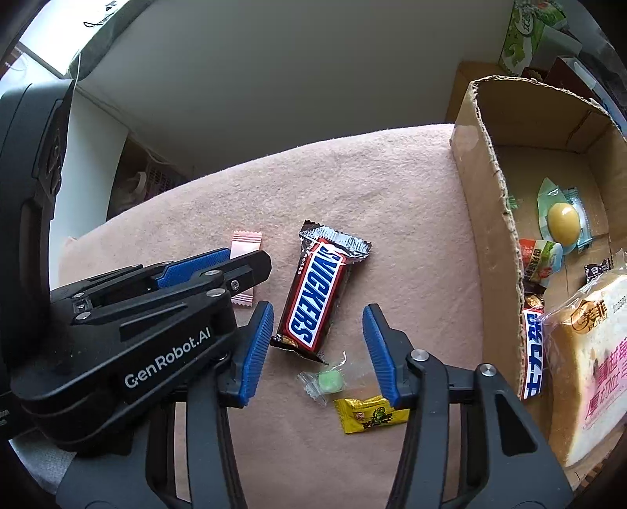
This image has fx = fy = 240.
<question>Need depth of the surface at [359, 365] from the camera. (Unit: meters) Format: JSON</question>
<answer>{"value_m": 0.128}</answer>
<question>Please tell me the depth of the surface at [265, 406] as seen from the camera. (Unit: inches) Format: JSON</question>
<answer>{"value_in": 5.3}</answer>
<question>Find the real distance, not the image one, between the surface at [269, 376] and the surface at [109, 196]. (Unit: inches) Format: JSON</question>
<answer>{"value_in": 25.6}</answer>
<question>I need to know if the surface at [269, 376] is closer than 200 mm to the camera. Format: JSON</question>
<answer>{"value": true}</answer>
